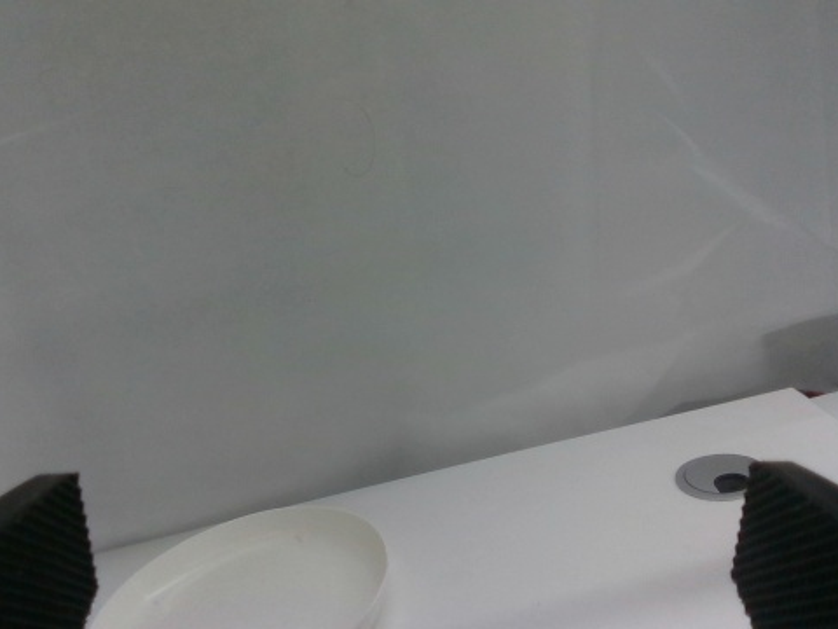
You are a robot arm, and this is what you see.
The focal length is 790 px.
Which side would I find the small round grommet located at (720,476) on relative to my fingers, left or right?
My answer: right.

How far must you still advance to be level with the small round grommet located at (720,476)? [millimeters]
Approx. 344 millimeters.

